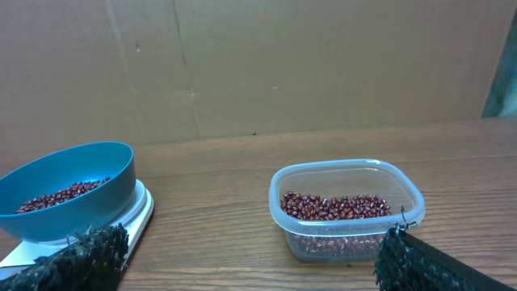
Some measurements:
Counting only the direction the gripper points, the blue bowl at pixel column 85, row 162 is ahead of the jaw tips by 0.286 metres.
Counting only the direction the gripper points, the scale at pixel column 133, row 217 is ahead of the jaw tips by 0.212 metres.
To bring the tool in line with the scale, nudge it left.
The side-to-side move that centers the gripper on the blue bowl is 0.271 metres to the left.
